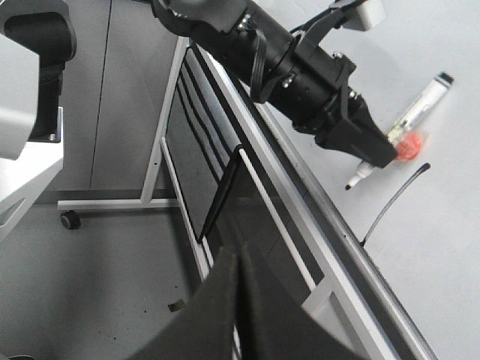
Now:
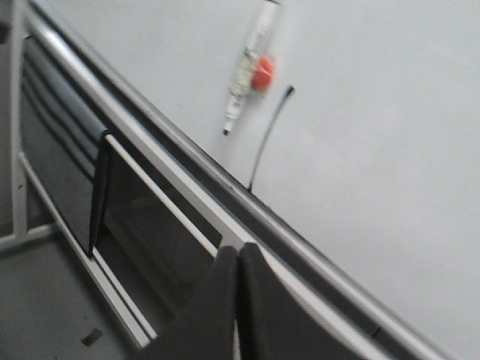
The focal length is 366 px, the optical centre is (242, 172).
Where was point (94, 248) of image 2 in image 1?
[204, 237]
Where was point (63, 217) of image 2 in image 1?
[185, 202]
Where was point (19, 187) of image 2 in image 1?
[155, 163]
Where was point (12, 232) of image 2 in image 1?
[140, 197]
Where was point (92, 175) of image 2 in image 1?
[219, 178]
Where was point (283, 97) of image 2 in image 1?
[419, 172]
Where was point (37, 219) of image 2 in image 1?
[160, 192]
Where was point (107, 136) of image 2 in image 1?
[240, 150]
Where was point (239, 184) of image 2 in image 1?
[353, 235]
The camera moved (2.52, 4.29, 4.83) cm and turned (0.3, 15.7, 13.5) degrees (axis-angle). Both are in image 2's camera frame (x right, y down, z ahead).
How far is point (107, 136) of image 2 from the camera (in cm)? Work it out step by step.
Match in image 1: (240, 150)
Lens distortion: small
Corrected for the turn = (240, 150) rotated by (-0.3, -15.7, -13.5) degrees = (133, 164)
Shift in y = 164 - 136 = 28 px
Pixels from centre = 164 - 172 = -8 px
Depth = (focal length × move down - pixels from centre × move ahead) / shift = (366 × 4.29 - (-8) × 4.83) / 28 = (1570.14 - (-38.64)) / 28 = 1608.78 / 28 = 57.5 cm
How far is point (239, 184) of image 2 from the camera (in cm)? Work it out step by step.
Match in image 1: (353, 235)
Lens distortion: small
Corrected for the turn = (353, 235) rotated by (-0.3, -15.7, -13.5) degrees = (262, 219)
Shift in y = 219 - 184 = 35 px
Pixels from centre = 219 - 172 = 47 px
Depth = (focal length × move down - pixels from centre × move ahead) / shift = (366 × 4.29 - 47 × 4.83) / 35 = (1570.14 - 227.01) / 35 = 1343.13 / 35 = 38.4 cm
